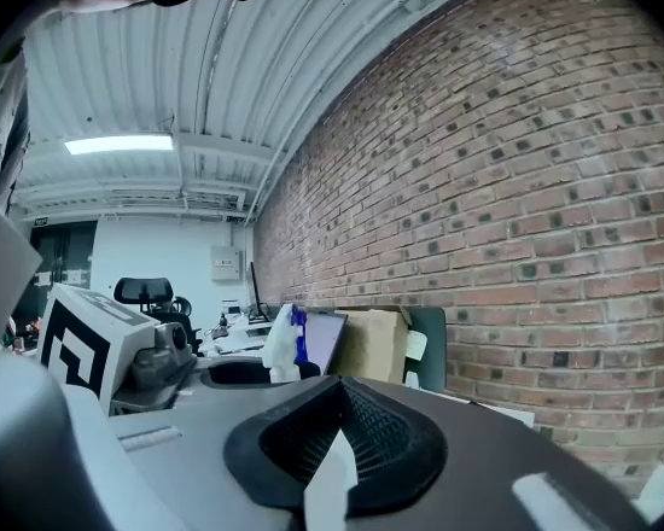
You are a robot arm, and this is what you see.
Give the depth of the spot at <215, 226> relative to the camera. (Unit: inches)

~110.6 in

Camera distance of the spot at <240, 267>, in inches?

~115.9 in

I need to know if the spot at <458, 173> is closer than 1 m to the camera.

yes

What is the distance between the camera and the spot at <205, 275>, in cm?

~263.0 cm

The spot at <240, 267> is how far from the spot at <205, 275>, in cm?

~58.4 cm

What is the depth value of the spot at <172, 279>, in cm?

~233.9 cm

